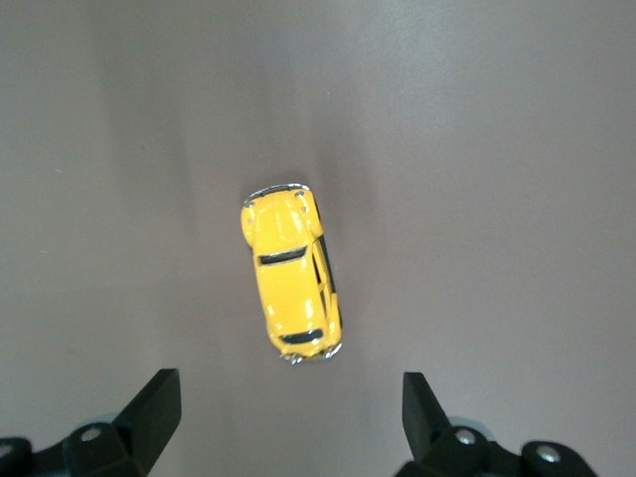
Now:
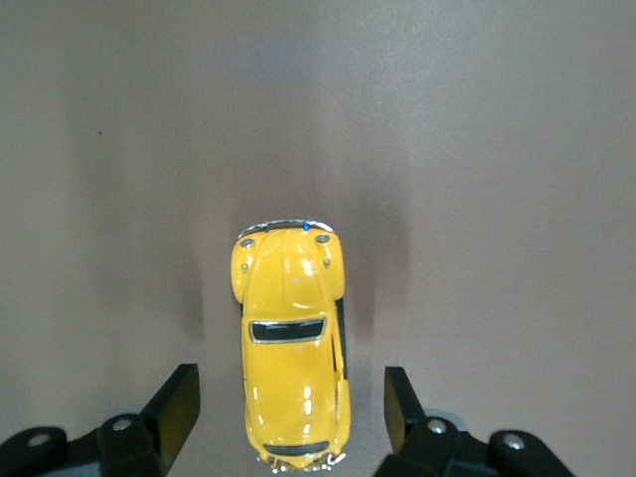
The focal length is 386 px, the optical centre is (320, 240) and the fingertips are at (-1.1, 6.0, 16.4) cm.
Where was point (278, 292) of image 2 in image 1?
[274, 234]
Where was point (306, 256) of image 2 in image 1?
[291, 208]
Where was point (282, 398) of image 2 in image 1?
[285, 302]
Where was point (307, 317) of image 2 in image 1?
[294, 247]
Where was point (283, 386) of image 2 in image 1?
[285, 293]
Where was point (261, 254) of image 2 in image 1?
[260, 211]
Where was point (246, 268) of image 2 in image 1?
[251, 221]
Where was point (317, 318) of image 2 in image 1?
[301, 246]
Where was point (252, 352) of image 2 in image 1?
[261, 272]
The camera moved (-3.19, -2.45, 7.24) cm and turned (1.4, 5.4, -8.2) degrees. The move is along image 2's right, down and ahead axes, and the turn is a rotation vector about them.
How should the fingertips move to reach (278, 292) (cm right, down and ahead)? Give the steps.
Match in image 1: (274, 234)
Lens distortion: small
With the camera's turn undone = (274, 234) rotated by (-1.4, -5.4, 8.2) degrees = (237, 234)
Shift in y = 234 - 292 = -58 px
Pixels from centre = 234 - 240 = -6 px
Depth = (focal length * move down - pixels from centre * move ahead) / shift = (386 * (-2.45) - (-6) * 7.24) / (-58) = (-945.7 - (-43.44)) / (-58) = -902.26 / (-58) = 15.6 cm
Right of the camera = (x - centre x) * depth / focal length = (278 - 320) * 15.6 / 386 = -1.7 cm
Down from the camera = (y - centre y) * depth / focal length = (292 - 240) * 15.6 / 386 = 2.1 cm
From the fingertips = (right, down, depth) - fingertips = (-1.7, 2.1, 15.6) - (-1.1, 6.0, 16.4) = (-0.6, -3.9, -0.8) cm
Between the fingers? no
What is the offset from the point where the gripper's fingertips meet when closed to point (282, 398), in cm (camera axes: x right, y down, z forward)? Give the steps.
Match in image 1: (285, 302)
Lens distortion: small
With the camera's turn undone = (285, 302) rotated by (-1.4, -5.4, 8.2) degrees = (238, 304)
Shift in y = 304 - 398 = -94 px
Pixels from centre = 304 - 240 = 64 px
Depth = (focal length * move down - pixels from centre * move ahead) / shift = (386 * (-2.45) - 64 * 7.24) / (-94) = (-945.7 - 463.36) / (-94) = -1409.06 / (-94) = 15.0 cm
Right of the camera = (x - centre x) * depth / focal length = (282 - 320) * 15.0 / 386 = -1.5 cm
Down from the camera = (y - centre y) * depth / focal length = (398 - 240) * 15.0 / 386 = 6.1 cm
From the fingertips = (right, down, depth) - fingertips = (-1.5, 6.1, 15.0) - (-1.1, 6.0, 16.4) = (-0.4, 0.1, -1.4) cm
Between the fingers? yes
